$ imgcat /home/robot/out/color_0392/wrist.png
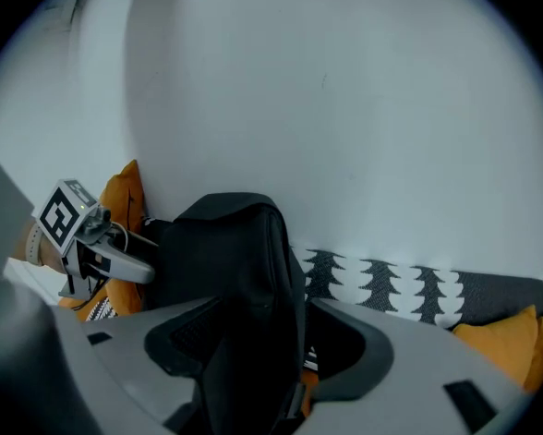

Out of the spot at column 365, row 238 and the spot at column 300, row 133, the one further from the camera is the spot at column 365, row 238.
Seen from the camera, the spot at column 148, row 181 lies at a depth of 26.6 centimetres.
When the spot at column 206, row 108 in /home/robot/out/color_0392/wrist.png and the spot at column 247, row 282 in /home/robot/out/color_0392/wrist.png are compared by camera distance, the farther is the spot at column 206, row 108 in /home/robot/out/color_0392/wrist.png.
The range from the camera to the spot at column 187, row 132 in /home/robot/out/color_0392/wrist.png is 17.7 centimetres.
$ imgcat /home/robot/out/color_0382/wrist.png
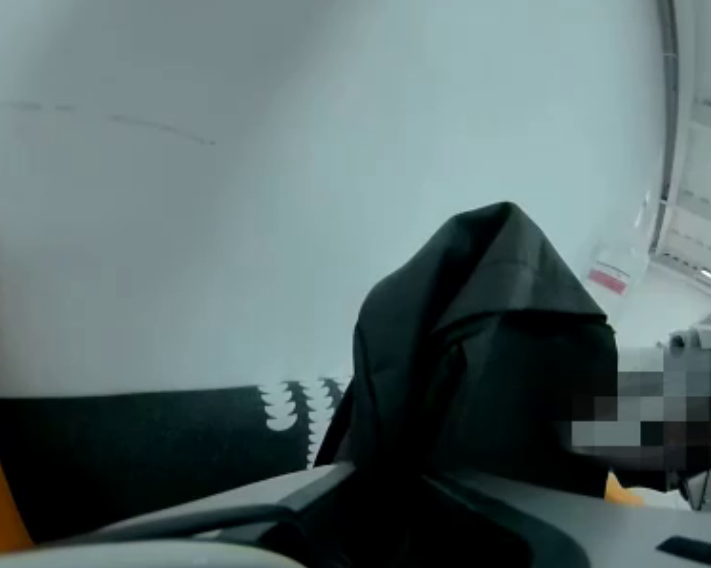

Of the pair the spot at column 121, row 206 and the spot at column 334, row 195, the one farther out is the spot at column 334, row 195.
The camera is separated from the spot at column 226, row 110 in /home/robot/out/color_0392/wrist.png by 15.0 centimetres.
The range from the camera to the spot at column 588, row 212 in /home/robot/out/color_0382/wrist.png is 90.6 centimetres.
